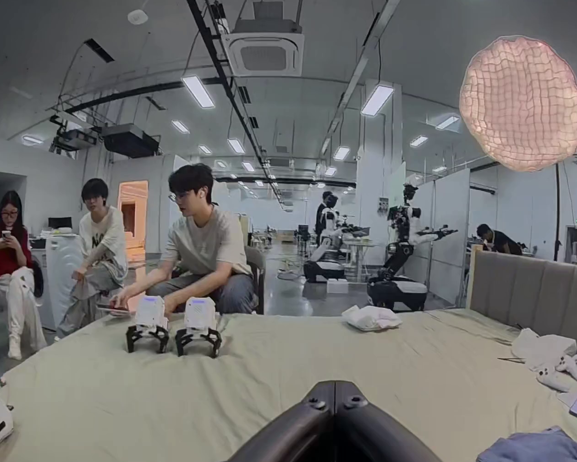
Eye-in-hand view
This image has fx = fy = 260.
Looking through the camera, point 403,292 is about 2.62 meters away.
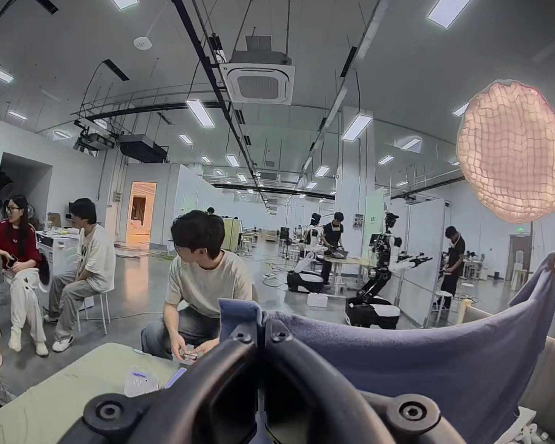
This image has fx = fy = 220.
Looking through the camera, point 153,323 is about 0.96 meters away.
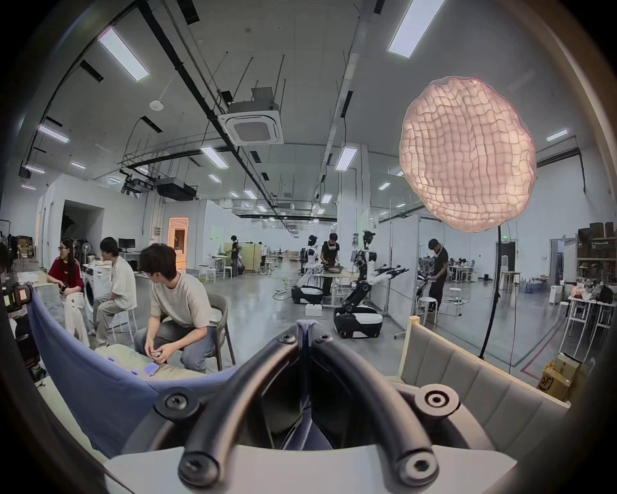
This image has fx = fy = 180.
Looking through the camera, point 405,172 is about 1.01 meters away.
